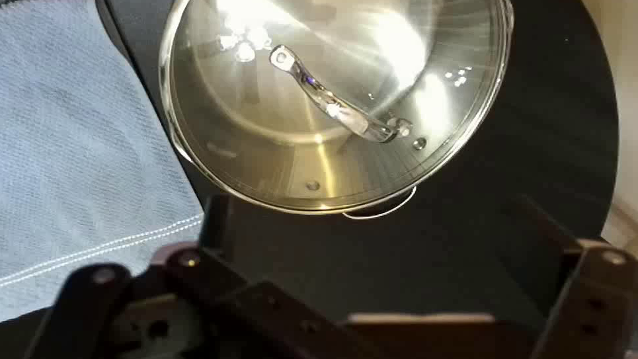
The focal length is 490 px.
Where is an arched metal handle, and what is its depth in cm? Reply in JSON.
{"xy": [336, 104], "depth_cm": 29.6}
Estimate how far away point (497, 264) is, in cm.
66.6
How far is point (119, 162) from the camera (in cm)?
49.3
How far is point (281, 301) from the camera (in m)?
0.093
